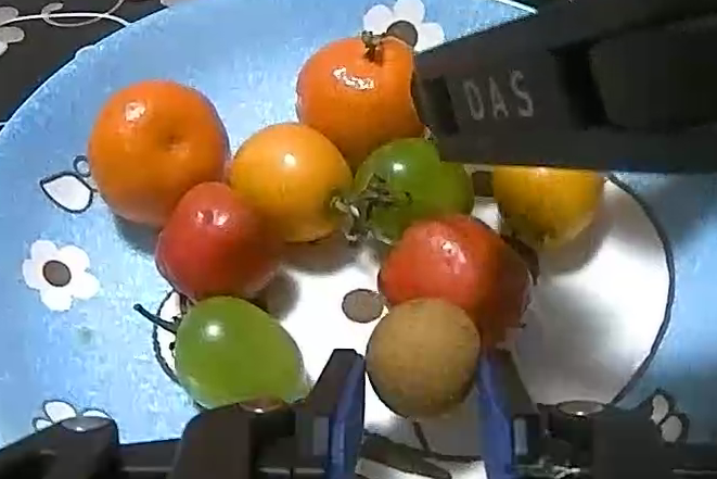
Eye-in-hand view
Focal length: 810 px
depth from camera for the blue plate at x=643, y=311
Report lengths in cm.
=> Estimated at 20.5 centimetres.
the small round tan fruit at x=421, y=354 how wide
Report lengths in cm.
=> I'd put it at 2.3 centimetres.
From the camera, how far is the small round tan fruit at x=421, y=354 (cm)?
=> Approximately 14.9 centimetres.
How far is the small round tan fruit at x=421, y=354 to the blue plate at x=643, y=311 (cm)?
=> They're about 8.1 centimetres apart.
